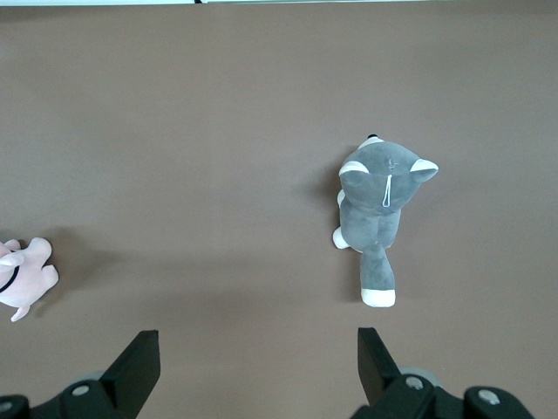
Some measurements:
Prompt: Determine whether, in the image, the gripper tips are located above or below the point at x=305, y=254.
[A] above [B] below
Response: [B] below

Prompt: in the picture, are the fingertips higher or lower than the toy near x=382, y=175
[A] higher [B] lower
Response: [B] lower

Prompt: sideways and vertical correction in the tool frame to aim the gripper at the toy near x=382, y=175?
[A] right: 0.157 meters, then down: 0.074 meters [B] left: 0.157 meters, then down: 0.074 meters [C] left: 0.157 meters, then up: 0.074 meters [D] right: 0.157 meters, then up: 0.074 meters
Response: [D] right: 0.157 meters, then up: 0.074 meters

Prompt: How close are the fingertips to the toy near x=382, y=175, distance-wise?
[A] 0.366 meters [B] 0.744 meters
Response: [A] 0.366 meters

